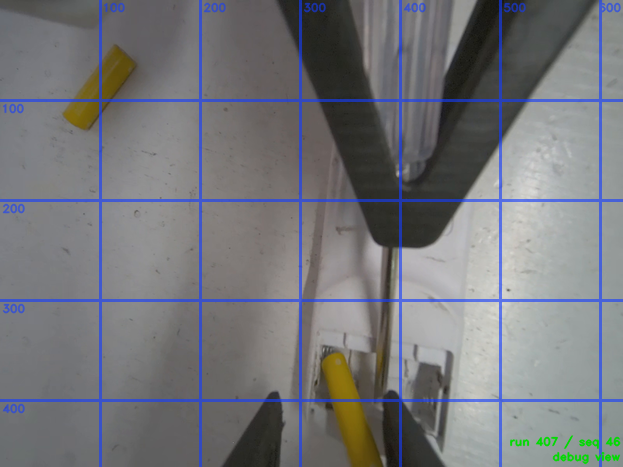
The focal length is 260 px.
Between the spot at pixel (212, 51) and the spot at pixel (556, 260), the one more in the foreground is the spot at pixel (556, 260).
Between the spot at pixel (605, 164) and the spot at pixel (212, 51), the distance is 0.177 m.
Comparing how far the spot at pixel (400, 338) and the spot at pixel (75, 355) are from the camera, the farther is the spot at pixel (75, 355).
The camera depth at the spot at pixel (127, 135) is 0.150 m.
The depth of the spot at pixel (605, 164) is 0.095 m.
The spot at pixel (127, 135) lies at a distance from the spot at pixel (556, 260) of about 0.206 m.
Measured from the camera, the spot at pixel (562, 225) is 0.096 m away.
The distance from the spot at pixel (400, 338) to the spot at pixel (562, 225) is 0.076 m.
